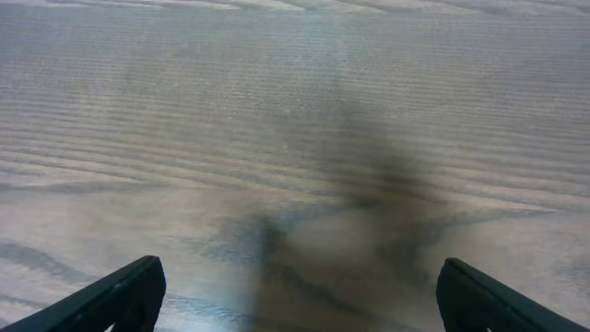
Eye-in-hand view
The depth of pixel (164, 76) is 24.8 centimeters.
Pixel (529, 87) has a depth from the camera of 22.4 centimeters.
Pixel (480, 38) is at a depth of 24.8 centimeters.
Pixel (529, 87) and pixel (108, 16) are 37.3 centimeters apart.
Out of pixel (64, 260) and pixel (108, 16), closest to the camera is pixel (64, 260).
